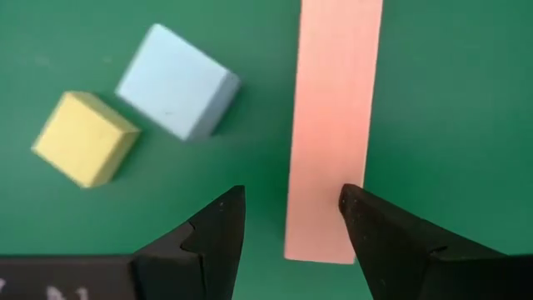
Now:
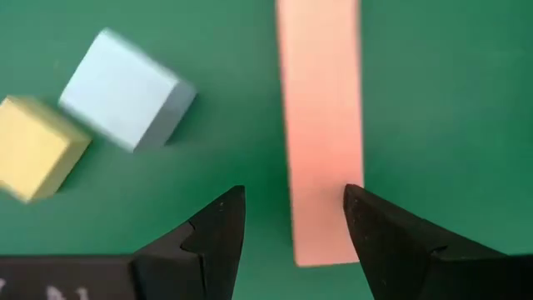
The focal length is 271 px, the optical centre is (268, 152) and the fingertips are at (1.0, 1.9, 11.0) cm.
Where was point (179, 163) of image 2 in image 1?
[220, 155]
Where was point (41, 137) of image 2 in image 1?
[95, 128]
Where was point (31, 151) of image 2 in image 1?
[87, 141]
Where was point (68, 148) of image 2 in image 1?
[121, 139]
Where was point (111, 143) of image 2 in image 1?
[161, 134]
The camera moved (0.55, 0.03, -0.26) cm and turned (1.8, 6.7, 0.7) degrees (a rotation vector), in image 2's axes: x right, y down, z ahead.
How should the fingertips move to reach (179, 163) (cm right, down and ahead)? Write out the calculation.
Same point in image 1: (220, 155)
Lens distortion: small
Without the rotation = (220, 155) rotated by (-1.8, -6.7, -0.7) degrees = (187, 165)
Parallax in x = 187 - 179 = 8 px, too small to triangulate
Depth ≈ 11.7 cm
Right of the camera = (x - centre x) * depth / focal length = (179 - 268) * 11.7 / 271 = -3.8 cm
Down from the camera = (y - centre y) * depth / focal length = (163 - 152) * 11.7 / 271 = 0.5 cm
From the fingertips = (right, down, depth) - fingertips = (-3.8, 0.5, 11.7) - (1.0, 1.9, 11.0) = (-4.8, -1.4, 0.7) cm
Would closing now pinch that exact spot? maybe
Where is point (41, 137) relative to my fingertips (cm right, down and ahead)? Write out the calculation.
Same point in image 1: (95, 128)
Lens distortion: small
Without the rotation = (95, 128) rotated by (-1.8, -6.7, -0.7) degrees = (47, 137)
Parallax in x = 47 - 41 = 6 px, too small to triangulate
Depth ≈ 9.9 cm
Right of the camera = (x - centre x) * depth / focal length = (41 - 268) * 9.9 / 271 = -8.3 cm
Down from the camera = (y - centre y) * depth / focal length = (137 - 152) * 9.9 / 271 = -0.5 cm
From the fingertips = (right, down, depth) - fingertips = (-8.3, -0.5, 9.9) - (1.0, 1.9, 11.0) = (-9.3, -2.4, -1.1) cm
Would closing now pinch that exact spot? no
